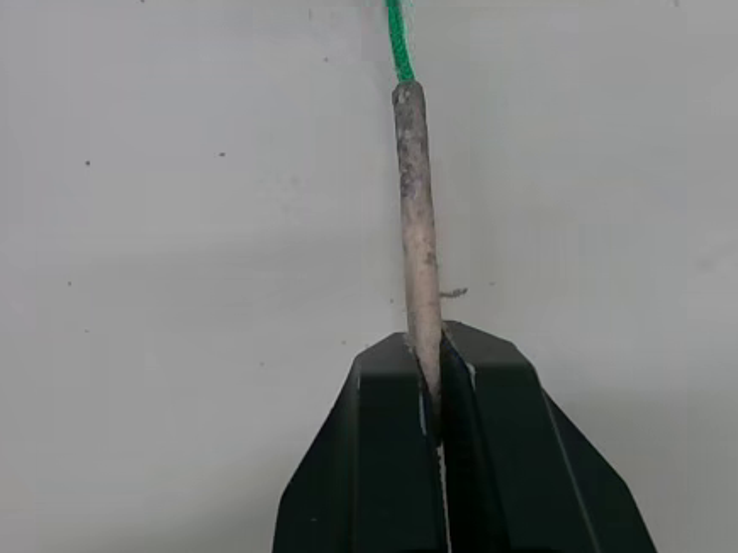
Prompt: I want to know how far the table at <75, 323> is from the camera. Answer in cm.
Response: Estimated at 11.0 cm.

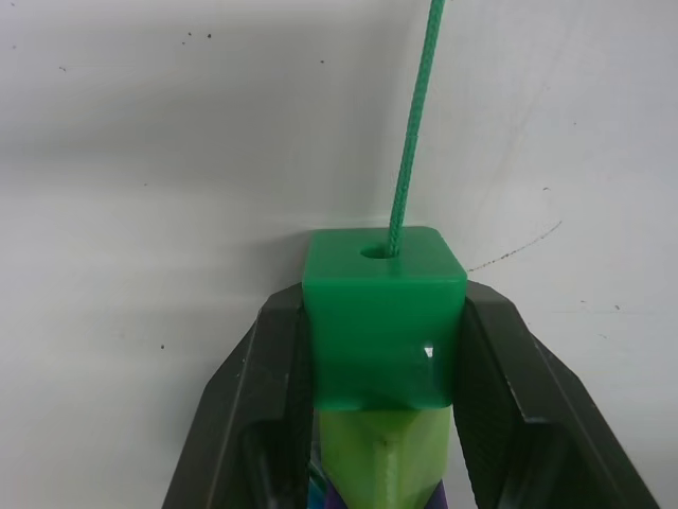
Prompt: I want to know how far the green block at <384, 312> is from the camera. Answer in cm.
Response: Estimated at 7.4 cm.

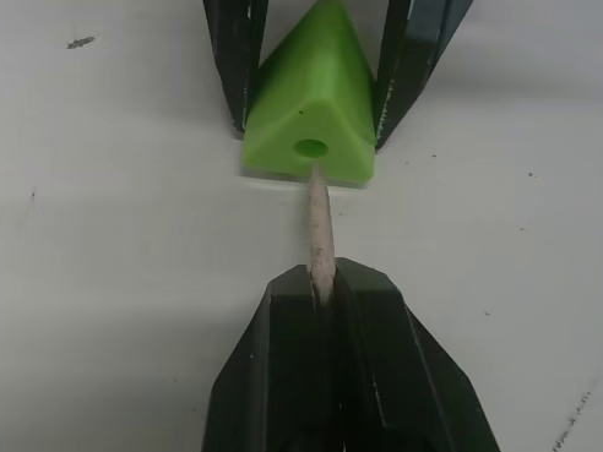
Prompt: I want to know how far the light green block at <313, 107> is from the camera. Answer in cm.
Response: Estimated at 9.5 cm.

